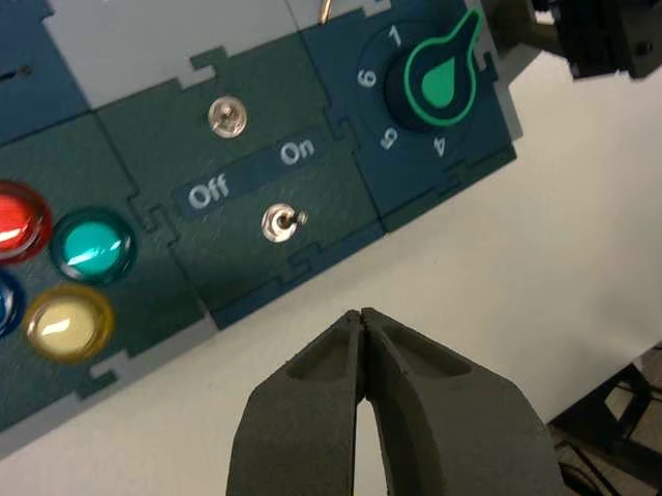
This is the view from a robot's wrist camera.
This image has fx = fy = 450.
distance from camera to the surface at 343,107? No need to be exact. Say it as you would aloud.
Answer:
Twenty-two centimetres.
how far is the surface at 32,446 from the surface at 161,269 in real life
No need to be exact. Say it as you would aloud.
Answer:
Sixteen centimetres.
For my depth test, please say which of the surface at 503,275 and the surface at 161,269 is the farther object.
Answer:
The surface at 503,275.
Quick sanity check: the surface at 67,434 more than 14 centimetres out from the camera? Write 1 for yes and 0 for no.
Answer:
1
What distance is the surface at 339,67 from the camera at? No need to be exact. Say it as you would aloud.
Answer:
Twenty-two centimetres.
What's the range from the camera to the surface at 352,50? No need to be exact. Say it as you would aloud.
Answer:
Twenty-two centimetres.
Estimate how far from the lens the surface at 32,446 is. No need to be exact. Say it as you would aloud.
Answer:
Twenty-six centimetres.
